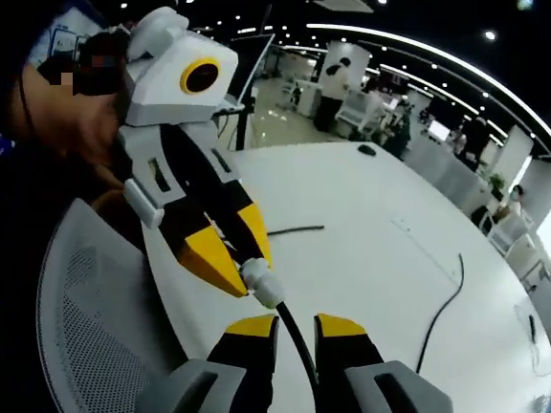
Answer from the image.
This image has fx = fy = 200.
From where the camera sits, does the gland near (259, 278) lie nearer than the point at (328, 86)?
yes
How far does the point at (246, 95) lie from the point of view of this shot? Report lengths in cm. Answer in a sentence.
The point at (246, 95) appears at a camera distance of 64.1 centimeters.
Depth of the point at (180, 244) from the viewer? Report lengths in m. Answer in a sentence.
The z-distance from the camera to the point at (180, 244) is 0.094 meters.
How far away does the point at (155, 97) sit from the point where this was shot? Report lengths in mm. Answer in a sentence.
The point at (155, 97) lies at roughly 82 millimeters from the camera.
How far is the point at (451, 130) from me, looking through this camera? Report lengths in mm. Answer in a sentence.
The camera is separated from the point at (451, 130) by 2161 millimeters.
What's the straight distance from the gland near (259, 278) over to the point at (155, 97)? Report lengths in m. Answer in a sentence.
Between the gland near (259, 278) and the point at (155, 97), the distance is 0.117 meters.
